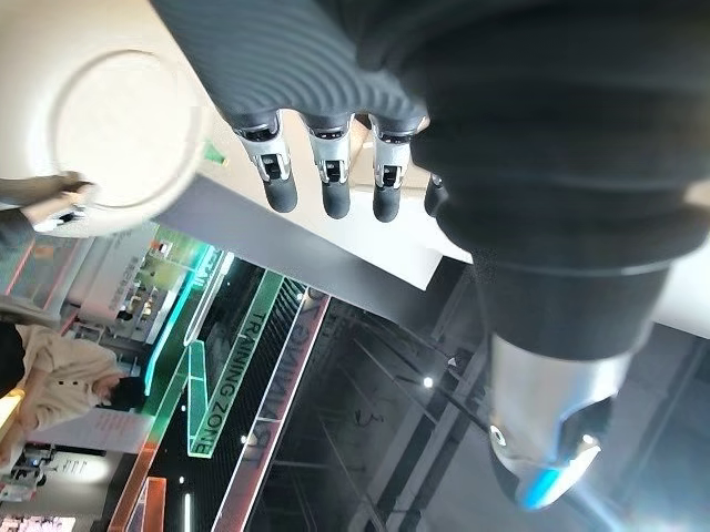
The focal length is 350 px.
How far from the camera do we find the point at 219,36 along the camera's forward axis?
2.64 inches

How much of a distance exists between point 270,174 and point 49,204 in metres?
0.181

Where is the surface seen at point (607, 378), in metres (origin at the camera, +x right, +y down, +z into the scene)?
(0.048, 0.018, 0.071)

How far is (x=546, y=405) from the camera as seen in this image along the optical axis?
7.8 cm

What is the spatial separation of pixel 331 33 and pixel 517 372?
0.076 m

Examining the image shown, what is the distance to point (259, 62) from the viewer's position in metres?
0.071

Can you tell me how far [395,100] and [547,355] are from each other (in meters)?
0.064

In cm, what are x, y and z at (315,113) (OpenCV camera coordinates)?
(-1.3, -4.4, 8.9)

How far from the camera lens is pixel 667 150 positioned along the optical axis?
0.048 m

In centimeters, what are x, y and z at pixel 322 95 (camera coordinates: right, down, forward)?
(-1.0, -4.2, 7.8)

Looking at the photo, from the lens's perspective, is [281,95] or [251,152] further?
[251,152]

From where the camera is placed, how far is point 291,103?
8.4 cm

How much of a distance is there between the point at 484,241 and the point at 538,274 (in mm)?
11

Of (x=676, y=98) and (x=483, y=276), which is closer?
(x=676, y=98)

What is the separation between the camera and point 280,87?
78mm

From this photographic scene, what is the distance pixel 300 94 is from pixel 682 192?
73 millimetres

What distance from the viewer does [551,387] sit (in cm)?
7.4

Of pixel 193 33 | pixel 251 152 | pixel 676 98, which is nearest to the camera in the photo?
pixel 676 98

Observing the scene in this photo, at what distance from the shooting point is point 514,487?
9.8 cm

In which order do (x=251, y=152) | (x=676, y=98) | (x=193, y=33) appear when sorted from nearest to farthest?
(x=676, y=98) → (x=193, y=33) → (x=251, y=152)

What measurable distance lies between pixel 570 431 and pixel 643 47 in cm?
7.3

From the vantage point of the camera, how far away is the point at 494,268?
0.223ft

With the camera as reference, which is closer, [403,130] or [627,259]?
[627,259]
